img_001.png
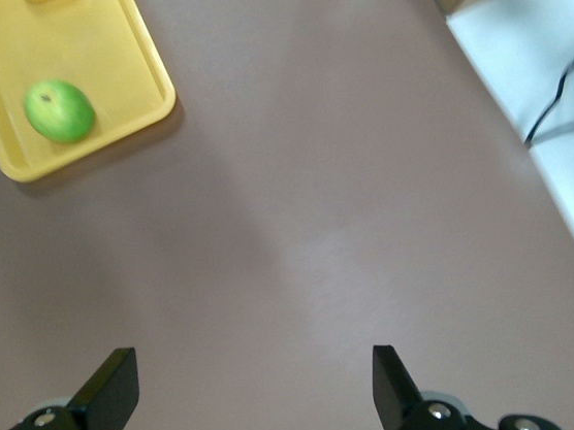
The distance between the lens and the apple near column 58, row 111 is 50.8 centimetres.
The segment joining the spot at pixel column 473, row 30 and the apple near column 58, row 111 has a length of 58.9 centimetres.
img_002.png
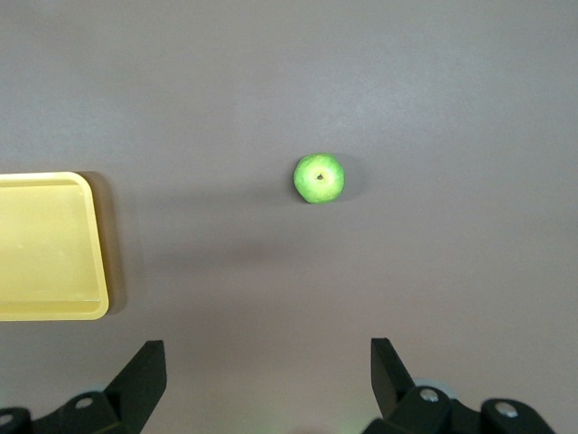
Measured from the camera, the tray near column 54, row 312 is 62.5 centimetres away.
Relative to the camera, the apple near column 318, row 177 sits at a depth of 51.0 centimetres.
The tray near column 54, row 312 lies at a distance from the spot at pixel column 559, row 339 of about 89.3 centimetres.
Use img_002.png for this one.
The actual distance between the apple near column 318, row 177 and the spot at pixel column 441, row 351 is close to 38.9 centimetres.
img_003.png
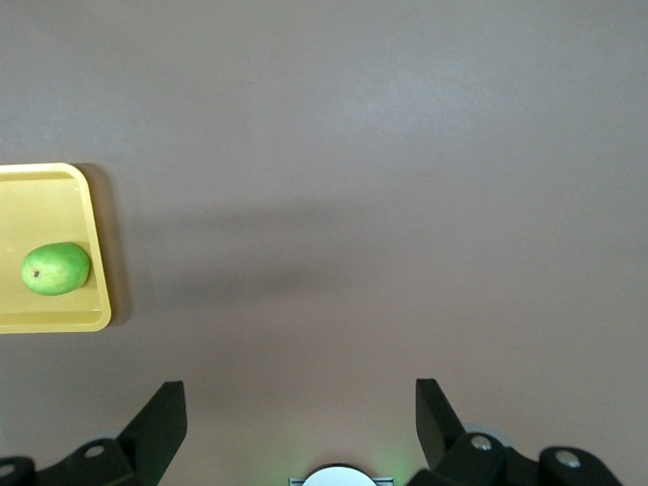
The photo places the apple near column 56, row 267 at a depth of 55.8 centimetres.
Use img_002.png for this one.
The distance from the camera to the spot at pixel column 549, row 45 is 50.4 centimetres.
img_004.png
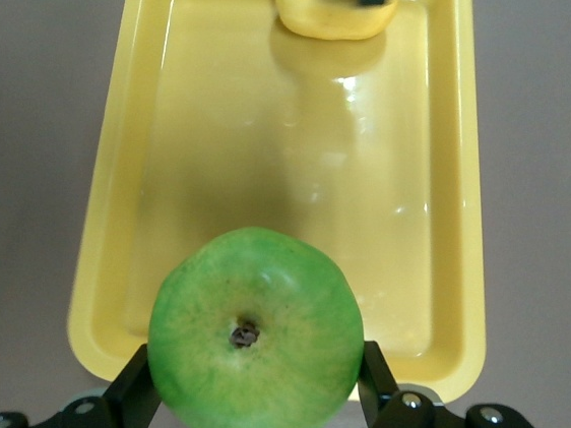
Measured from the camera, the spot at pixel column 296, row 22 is 29.6 centimetres away.
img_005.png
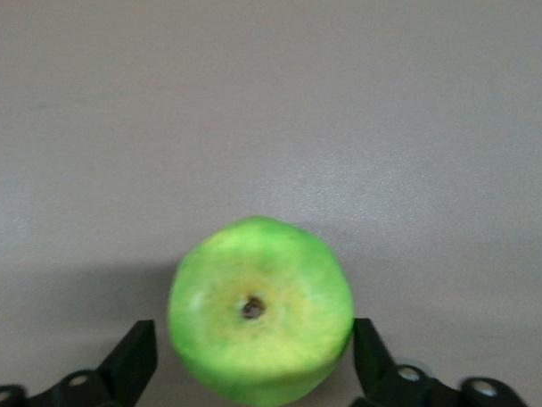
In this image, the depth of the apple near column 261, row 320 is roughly 12.5 centimetres.
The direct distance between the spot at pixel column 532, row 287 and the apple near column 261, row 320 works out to 15.0 centimetres.
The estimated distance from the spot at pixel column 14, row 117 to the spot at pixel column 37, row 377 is 13.9 centimetres.
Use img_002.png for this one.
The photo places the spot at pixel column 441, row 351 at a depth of 61.9 centimetres.
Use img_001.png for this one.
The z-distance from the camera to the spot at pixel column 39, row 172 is 53.7 centimetres.
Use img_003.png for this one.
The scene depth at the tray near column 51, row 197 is 59.6 centimetres.
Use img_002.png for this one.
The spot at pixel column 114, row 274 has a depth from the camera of 62.7 centimetres.
